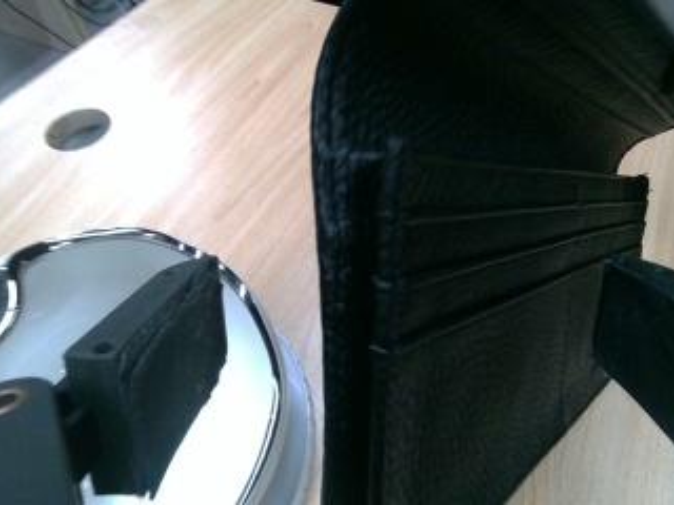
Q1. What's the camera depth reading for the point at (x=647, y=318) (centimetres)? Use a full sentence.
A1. The image puts the point at (x=647, y=318) at a depth of 8 centimeters.

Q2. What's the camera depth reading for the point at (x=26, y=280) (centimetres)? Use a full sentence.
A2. The image puts the point at (x=26, y=280) at a depth of 16 centimeters.

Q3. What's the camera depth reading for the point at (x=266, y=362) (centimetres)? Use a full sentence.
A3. The image puts the point at (x=266, y=362) at a depth of 18 centimeters.

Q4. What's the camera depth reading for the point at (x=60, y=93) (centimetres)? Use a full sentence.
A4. The image puts the point at (x=60, y=93) at a depth of 39 centimeters.

